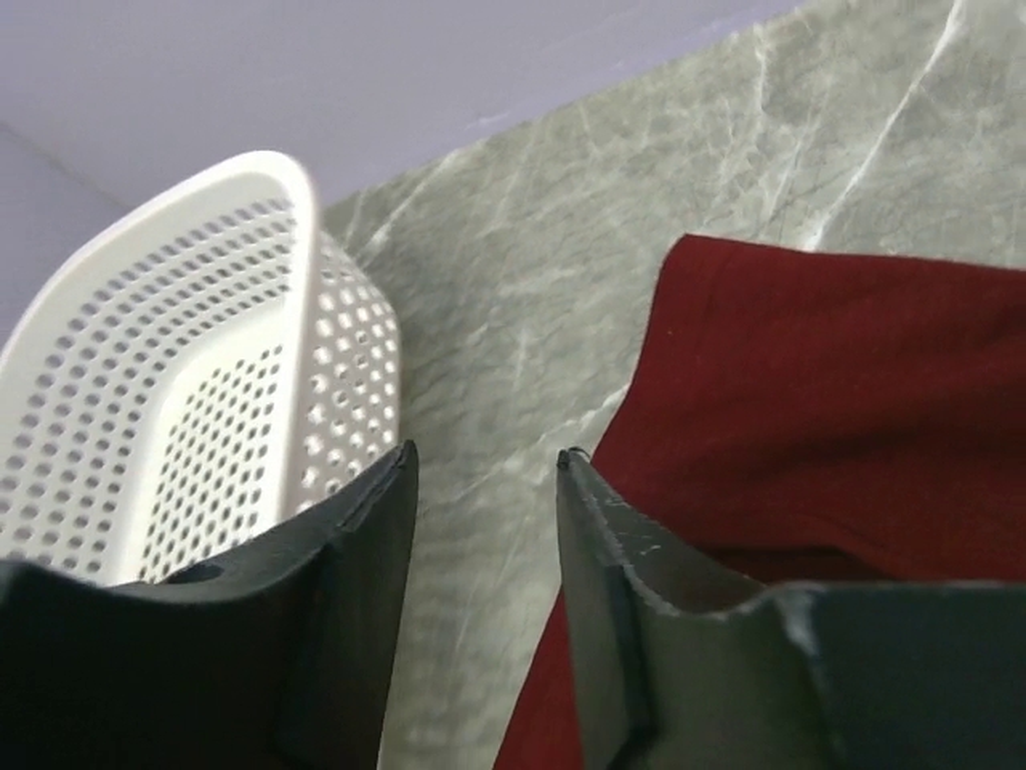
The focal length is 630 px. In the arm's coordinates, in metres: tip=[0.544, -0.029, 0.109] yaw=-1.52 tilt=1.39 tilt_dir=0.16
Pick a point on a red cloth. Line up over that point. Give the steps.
Red cloth: pixel (821, 417)
Spot straight below the gripper: (616, 544)
Error right in the image ≈ 0.072 m
Error up in the image ≈ 0.029 m
Image right, in the arm's axes = (cos(yaw), sin(yaw)) = (cos(-1.52), sin(-1.52)) = (0.051, -0.999)
Image up, in the arm's axes = (-sin(yaw), cos(yaw)) = (0.999, 0.051)
Move = error right × image right + error up × image up = 0.072 × (0.051, -0.999) + 0.029 × (0.999, 0.051) = (0.033, -0.070) m
New position = tip + move = (0.544, -0.029) + (0.033, -0.070) = (0.577, -0.099) m
Length of the move = √(0.033² + (-0.070)²) = 0.077 m
Lined up to begin with (within 0.02 m)? 0.077 ≥ 0.02, so no
